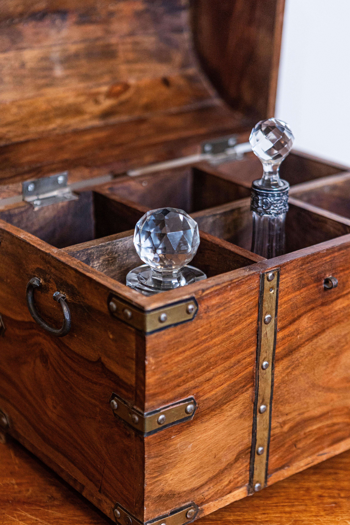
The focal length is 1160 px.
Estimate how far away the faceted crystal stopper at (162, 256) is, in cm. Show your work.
Opposite edges: (166, 207), (166, 290)
Physical span ≈ 6.2 cm
Apparent span = 290 - 207 = 83 px
Distance from the camera = focal length * physical span / apparent span = 1160 * 6.2 / 83 = 86.7 cm
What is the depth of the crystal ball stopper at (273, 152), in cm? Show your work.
Opposite edges: (276, 118), (260, 188)
Physical span ≈ 5.7 cm
Apparent span = sqrt((276 - 260)^2 + (188 - 118)^2) = 72 px
Distance from the camera = focal length * physical span / apparent span = 1160 * 5.7 / 72 = 91.8 cm
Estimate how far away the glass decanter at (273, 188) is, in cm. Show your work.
Opposite edges: (271, 117), (271, 257)
Physical span ≈ 11.2 cm
Apparent span = 257 - 117 = 140 px
Distance from the camera = focal length * physical span / apparent span = 1160 * 11.2 / 140 = 92.8 cm
